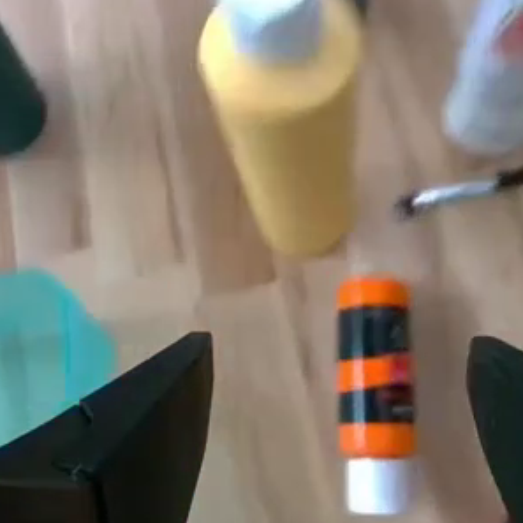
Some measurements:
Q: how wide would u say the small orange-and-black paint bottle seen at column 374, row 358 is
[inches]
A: 1.2
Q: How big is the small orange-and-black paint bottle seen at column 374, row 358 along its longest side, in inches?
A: 3.9
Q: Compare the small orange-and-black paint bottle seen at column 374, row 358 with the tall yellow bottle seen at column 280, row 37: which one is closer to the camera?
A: tall yellow bottle
